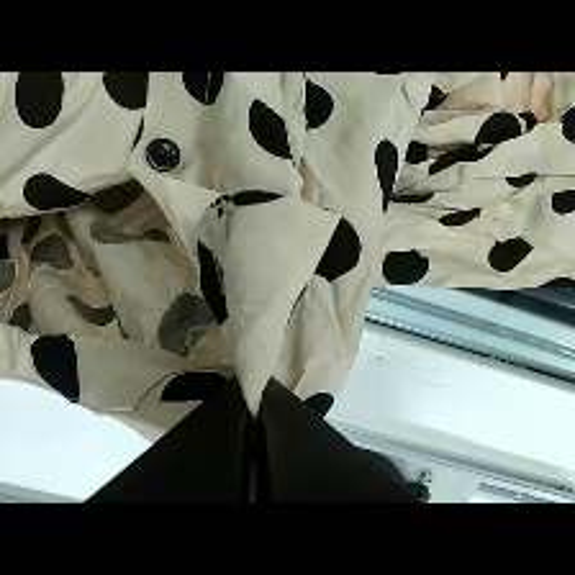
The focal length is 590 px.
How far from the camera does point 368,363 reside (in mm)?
455

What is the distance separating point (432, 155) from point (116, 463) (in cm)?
30.8

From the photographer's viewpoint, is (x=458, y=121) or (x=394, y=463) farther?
(x=394, y=463)

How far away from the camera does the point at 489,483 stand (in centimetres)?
51.9

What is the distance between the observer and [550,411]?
0.488 m

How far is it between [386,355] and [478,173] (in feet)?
0.492

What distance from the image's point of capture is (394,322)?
0.442 m

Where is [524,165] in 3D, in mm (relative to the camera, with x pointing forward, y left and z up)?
(377, -175, 98)

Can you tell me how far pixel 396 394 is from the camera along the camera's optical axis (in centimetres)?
46.9

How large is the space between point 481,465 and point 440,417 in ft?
0.225

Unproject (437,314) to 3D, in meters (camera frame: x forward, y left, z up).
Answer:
(0.445, -0.142, 0.003)

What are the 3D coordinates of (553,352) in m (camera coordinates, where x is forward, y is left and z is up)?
(0.468, -0.241, -0.027)

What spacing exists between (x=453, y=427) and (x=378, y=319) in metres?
0.123

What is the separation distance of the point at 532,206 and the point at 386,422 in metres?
0.196

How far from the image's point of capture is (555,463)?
0.512 meters

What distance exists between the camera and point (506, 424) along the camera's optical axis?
0.490 metres

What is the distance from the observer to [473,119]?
0.362 metres

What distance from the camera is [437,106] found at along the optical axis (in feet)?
1.187

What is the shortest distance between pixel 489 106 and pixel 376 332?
6.69 inches
